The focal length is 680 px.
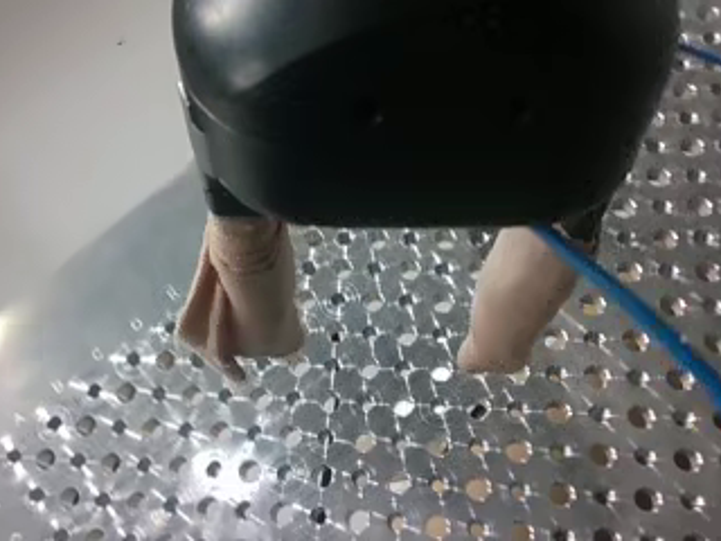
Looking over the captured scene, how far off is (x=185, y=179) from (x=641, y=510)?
0.23 metres

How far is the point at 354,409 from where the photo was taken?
26.0 cm

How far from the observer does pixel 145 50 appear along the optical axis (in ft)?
4.27

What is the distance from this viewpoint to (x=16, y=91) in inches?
51.41

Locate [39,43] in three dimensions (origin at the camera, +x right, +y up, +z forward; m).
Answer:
(-0.629, 0.443, 1.349)

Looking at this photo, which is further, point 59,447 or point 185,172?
point 185,172

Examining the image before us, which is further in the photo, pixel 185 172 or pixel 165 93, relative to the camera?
pixel 165 93

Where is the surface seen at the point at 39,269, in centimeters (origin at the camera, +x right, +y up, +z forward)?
(-53.6, 0.2, 113.8)

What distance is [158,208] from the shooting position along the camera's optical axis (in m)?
0.31

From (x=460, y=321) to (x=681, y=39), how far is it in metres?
0.17

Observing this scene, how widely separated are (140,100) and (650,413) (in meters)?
1.18

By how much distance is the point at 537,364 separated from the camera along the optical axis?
257mm

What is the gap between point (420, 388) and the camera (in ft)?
0.85

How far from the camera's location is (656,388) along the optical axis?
0.25 meters

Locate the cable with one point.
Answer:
(677, 348)

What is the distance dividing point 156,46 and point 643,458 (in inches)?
49.82

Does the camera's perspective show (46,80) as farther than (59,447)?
Yes

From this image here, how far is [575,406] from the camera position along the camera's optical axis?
0.25m
